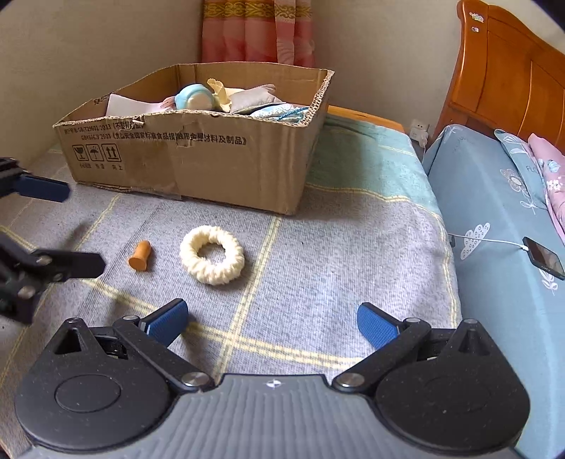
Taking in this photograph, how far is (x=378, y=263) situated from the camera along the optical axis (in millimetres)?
180

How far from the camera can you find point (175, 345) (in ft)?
0.450

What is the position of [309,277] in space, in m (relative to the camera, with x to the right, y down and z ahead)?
(0.023, 0.023, 0.174)

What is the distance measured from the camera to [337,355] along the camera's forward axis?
0.448ft

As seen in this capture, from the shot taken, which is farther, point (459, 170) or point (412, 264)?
point (459, 170)

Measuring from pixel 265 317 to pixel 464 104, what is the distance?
111.1cm

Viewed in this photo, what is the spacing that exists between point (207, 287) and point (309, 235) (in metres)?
0.085

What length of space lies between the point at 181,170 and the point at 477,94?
111.8cm

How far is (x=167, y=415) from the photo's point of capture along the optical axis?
41 mm

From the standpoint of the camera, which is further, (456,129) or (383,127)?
(456,129)

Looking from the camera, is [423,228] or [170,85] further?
[170,85]

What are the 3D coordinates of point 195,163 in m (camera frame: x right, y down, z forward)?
(-0.058, -0.058, 0.183)

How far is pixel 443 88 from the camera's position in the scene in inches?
33.45

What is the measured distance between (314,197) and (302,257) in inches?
2.61

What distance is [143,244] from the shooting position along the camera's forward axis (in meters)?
0.174

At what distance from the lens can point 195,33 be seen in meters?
0.606

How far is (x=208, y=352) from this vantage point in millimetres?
137

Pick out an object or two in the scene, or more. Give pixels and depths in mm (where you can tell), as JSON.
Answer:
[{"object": "cream knitted ring", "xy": [211, 254]}, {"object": "cardboard box", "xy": [198, 165], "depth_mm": 184}, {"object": "curtain", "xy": [257, 31], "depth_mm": 604}, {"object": "blue sheet", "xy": [494, 219], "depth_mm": 469}, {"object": "cable", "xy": [498, 240]}]
